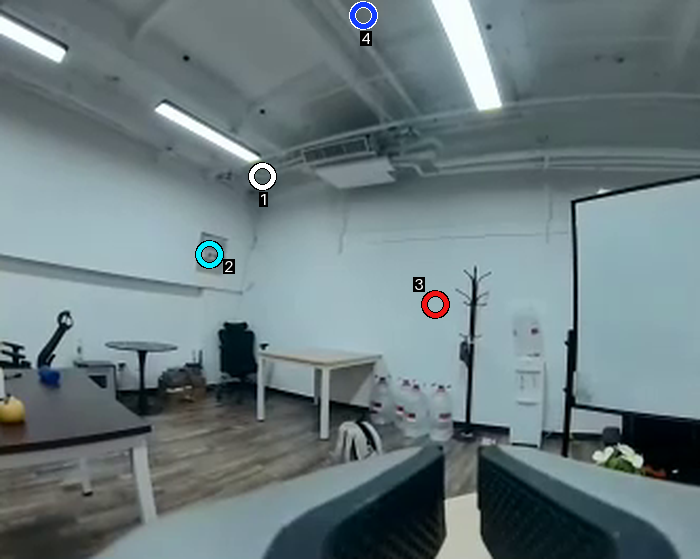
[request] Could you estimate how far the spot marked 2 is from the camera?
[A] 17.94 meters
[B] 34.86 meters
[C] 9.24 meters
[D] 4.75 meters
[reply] [D]
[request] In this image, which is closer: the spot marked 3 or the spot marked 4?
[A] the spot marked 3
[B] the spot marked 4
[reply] [B]
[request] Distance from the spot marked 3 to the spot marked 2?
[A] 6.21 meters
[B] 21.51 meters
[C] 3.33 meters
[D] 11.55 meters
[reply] [C]
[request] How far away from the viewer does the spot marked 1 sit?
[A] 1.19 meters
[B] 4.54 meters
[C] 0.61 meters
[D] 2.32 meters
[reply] [B]
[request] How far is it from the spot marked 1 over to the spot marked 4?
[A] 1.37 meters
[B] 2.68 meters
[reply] [B]
